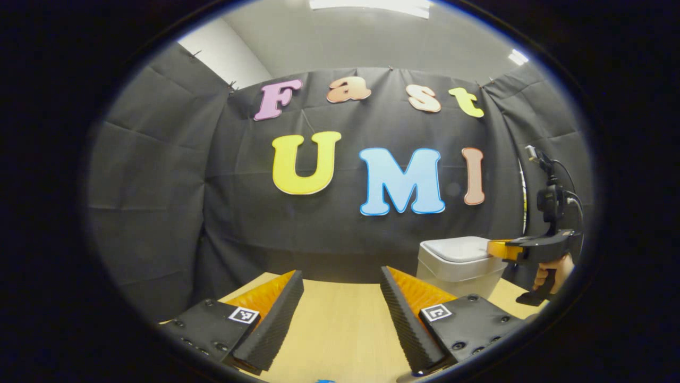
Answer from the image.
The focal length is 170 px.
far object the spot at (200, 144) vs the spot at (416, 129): The spot at (200, 144).
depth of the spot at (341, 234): 0.732 meters.
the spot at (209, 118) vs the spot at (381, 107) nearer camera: The spot at (381, 107).
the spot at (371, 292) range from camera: 0.617 meters.
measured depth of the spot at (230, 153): 0.836 meters.
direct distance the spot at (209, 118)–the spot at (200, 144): 0.248 meters.
